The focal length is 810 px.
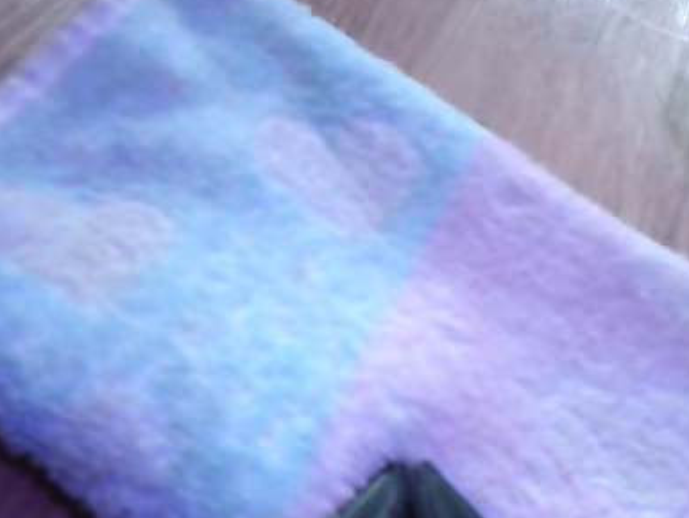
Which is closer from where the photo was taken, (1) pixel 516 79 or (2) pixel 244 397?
(2) pixel 244 397

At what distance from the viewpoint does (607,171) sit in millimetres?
219

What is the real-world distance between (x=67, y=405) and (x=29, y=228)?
0.03 metres

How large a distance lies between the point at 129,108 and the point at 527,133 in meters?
0.11

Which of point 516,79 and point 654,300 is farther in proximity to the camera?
point 516,79

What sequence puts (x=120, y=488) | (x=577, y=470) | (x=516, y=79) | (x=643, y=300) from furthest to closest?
1. (x=516, y=79)
2. (x=643, y=300)
3. (x=577, y=470)
4. (x=120, y=488)

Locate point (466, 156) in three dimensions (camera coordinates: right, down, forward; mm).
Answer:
(25, -21, 168)

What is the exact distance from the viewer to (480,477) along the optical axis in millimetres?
134

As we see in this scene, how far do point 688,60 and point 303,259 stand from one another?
7.06 inches

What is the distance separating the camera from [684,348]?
0.515ft

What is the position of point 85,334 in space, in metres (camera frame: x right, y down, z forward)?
(-0.040, 0.012, 0.128)

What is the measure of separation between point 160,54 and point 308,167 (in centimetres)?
3.9

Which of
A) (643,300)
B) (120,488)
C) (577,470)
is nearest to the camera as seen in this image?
(120,488)

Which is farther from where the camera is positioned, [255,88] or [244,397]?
[255,88]

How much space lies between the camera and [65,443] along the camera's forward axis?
11.9cm

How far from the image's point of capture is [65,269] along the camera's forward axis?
13.4 centimetres

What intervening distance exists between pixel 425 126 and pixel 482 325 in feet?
0.15

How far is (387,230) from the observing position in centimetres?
15.8

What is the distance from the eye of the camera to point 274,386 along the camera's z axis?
0.13m

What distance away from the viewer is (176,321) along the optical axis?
5.27 inches

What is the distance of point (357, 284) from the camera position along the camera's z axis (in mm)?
149

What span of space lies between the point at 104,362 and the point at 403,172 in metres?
0.07

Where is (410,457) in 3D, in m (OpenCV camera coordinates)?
(0.011, 0.033, 0.132)
